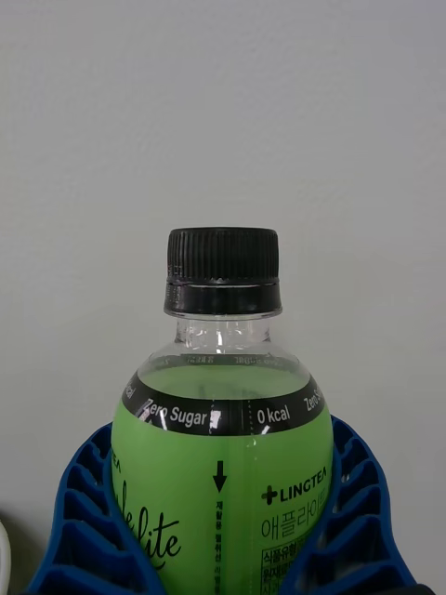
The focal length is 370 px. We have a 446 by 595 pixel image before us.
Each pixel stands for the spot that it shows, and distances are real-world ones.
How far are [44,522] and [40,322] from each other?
170 mm

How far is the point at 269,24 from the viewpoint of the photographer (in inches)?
6.83

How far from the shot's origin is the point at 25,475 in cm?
25.8

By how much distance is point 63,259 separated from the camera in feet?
0.66

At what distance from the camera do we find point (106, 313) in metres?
0.21

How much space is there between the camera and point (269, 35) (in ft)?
0.57

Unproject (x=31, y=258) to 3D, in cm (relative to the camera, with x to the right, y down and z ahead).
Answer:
(-10.6, -2.2, 20.1)

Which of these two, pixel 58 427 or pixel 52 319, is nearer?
pixel 52 319

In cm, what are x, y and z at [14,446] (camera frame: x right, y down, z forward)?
(-14.4, 10.3, 25.0)

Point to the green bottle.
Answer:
[224,465]

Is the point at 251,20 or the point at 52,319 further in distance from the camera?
the point at 52,319

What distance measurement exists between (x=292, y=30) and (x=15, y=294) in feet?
0.66

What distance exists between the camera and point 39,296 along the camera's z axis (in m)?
0.21

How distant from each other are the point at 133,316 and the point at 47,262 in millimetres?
56

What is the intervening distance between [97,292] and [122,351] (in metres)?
0.04

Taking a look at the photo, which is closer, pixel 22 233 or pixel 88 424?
pixel 22 233

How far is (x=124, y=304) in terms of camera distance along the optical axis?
0.686 ft

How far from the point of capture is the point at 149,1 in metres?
0.17
